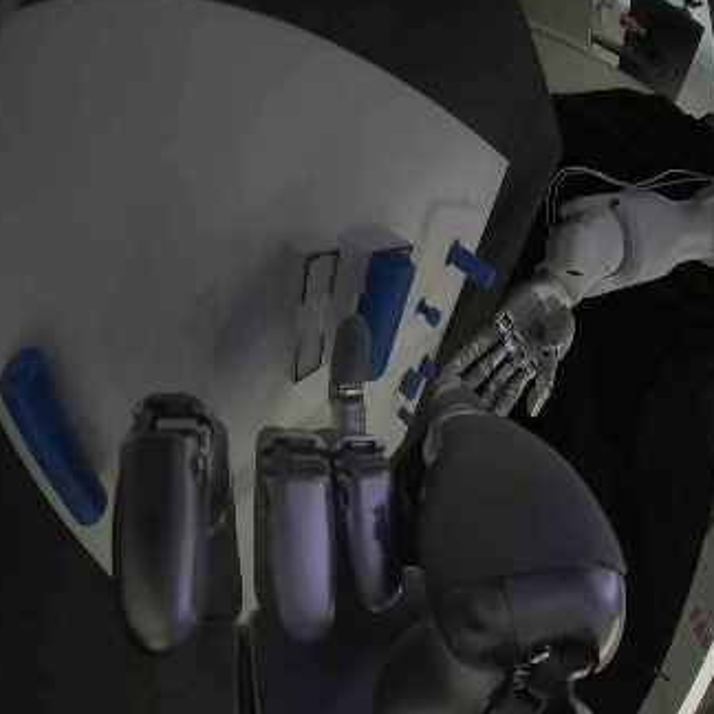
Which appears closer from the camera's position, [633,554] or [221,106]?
[221,106]

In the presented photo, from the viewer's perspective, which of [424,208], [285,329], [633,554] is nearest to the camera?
[285,329]

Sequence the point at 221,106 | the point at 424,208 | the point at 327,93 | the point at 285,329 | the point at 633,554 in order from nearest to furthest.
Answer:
the point at 221,106
the point at 327,93
the point at 285,329
the point at 424,208
the point at 633,554

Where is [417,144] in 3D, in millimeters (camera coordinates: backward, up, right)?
(-150, 96, 31)

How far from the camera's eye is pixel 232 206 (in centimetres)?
9.0

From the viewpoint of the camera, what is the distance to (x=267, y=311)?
0.13 metres

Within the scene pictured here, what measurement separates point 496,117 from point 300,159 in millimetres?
206

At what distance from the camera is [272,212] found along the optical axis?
0.342ft

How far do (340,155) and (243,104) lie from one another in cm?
4.8

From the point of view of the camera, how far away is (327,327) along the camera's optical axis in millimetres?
157

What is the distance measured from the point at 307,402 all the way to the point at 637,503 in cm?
104.7

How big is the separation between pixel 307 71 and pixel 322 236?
57mm

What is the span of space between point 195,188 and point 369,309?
9.9 cm

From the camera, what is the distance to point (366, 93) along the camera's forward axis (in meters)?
0.11

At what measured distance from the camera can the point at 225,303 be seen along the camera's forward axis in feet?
0.35

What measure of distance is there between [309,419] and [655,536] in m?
1.11

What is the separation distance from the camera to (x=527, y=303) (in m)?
0.32

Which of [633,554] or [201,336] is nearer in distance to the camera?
[201,336]

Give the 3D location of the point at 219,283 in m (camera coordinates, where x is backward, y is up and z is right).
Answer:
(-0.100, 0.021, -0.049)

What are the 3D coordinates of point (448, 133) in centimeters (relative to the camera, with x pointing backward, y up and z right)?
(-16.9, 11.7, 5.5)

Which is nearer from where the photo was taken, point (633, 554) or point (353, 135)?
point (353, 135)

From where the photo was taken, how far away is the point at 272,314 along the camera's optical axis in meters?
0.13

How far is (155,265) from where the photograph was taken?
0.255ft
